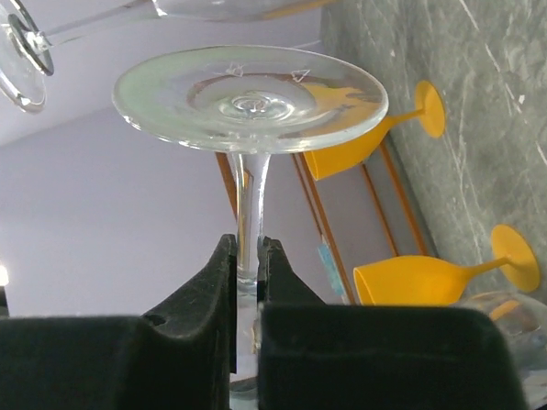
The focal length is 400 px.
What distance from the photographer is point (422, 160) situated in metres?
0.579

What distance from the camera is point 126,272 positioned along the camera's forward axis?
0.877 meters

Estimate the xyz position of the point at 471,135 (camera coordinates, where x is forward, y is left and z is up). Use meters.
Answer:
(0.430, -0.215, 0.076)

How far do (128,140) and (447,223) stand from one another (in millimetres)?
719

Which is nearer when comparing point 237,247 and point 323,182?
point 237,247

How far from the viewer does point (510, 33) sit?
321 millimetres

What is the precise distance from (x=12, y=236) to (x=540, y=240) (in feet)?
3.311

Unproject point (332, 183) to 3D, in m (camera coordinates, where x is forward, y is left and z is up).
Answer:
(0.853, -0.126, 0.045)

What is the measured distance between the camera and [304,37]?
0.937m

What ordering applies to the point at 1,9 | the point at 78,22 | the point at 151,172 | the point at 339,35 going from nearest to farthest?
the point at 1,9 → the point at 78,22 → the point at 339,35 → the point at 151,172

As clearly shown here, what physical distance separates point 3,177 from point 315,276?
0.769m

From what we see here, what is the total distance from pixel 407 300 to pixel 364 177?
49.3 cm

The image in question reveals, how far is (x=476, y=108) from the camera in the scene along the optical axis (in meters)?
0.404

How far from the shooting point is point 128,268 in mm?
878

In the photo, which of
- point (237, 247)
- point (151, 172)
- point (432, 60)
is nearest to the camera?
point (237, 247)

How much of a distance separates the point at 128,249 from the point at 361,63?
62.0cm

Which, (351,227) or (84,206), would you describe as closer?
(351,227)

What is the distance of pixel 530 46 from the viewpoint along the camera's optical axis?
0.999ft

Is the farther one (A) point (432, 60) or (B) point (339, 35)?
(B) point (339, 35)

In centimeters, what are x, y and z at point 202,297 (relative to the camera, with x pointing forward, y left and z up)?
(9.0, 1.6, -2.1)

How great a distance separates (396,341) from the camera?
0.033 meters

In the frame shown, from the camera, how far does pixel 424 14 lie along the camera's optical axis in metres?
0.440

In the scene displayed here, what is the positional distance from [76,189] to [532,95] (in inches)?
35.49
